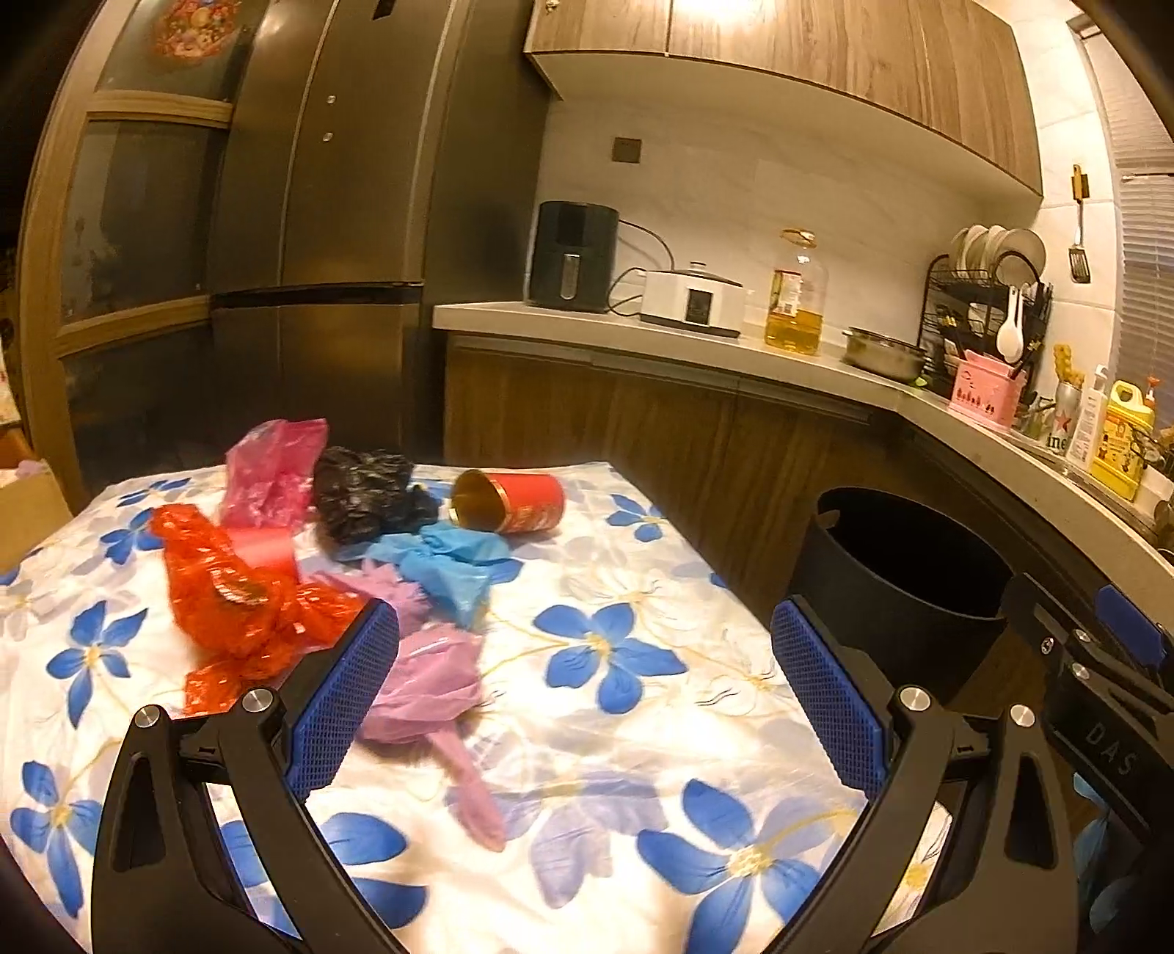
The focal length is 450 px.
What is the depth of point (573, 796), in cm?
18.0
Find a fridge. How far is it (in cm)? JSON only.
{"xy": [385, 147], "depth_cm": 63.7}
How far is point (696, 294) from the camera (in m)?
0.988
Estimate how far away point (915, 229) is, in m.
1.017
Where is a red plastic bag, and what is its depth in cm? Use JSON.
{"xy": [271, 461], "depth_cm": 30.8}
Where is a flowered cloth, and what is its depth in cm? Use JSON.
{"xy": [666, 789], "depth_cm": 18.6}
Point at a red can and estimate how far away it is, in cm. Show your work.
Pixel: (486, 501)
Opposite edges: (451, 499), (564, 506)
Size in pixels = √((564 - 451)² + (506 - 499)²) = 113 px
True size ≈ 10.3 cm
Depth = focal length · true size / size in pixels = 450 · 10.3 / 113 = 41.0 cm
